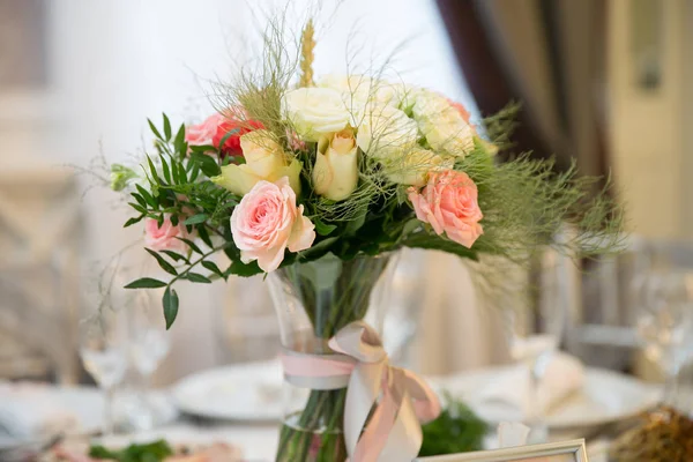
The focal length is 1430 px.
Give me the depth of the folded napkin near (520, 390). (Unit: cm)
Around 163 centimeters

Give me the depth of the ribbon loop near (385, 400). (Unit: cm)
Around 121 centimeters

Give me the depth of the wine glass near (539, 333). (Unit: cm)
Around 156 centimeters

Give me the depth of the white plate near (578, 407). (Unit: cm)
Around 164 centimeters

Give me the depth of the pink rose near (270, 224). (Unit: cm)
Around 108 centimeters

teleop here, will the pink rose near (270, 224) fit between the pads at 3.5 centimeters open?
No

